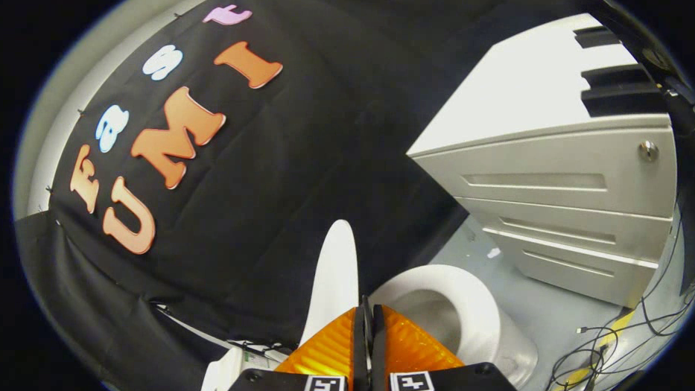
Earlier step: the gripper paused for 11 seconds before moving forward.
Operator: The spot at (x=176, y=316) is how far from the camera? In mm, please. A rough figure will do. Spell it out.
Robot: Nine hundred seven millimetres
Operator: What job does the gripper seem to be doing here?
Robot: Something at the toilet, perhaps handling its lid or seat
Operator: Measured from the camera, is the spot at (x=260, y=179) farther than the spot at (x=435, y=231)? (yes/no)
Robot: No
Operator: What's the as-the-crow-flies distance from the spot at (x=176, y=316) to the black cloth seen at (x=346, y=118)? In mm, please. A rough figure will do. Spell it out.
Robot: One thousand four hundred sixteen millimetres
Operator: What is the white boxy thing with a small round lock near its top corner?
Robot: It is a white filing cabinet with drawers.
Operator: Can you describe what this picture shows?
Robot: A fisheye view shows a gripper with orange fingers in front of a white toilet, with a white drawer cabinet to the right and a black cloth backdrop decorated with colorful letters.
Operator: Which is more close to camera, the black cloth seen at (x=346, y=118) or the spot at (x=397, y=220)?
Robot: The black cloth seen at (x=346, y=118)
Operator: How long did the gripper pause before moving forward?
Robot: 11 seconds
